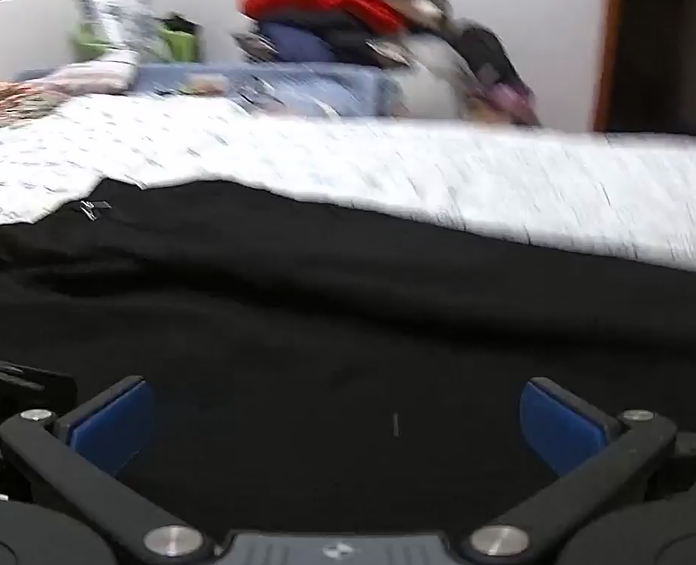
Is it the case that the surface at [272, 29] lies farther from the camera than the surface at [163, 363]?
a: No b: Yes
b
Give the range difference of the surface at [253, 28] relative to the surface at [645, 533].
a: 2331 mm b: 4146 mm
a
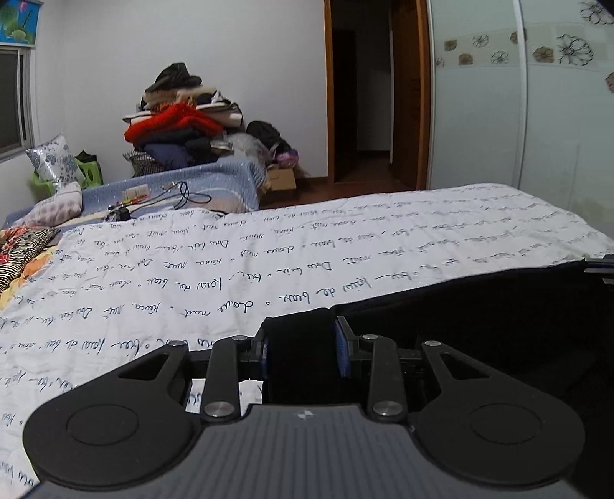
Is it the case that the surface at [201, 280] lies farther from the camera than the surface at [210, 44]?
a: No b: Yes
a
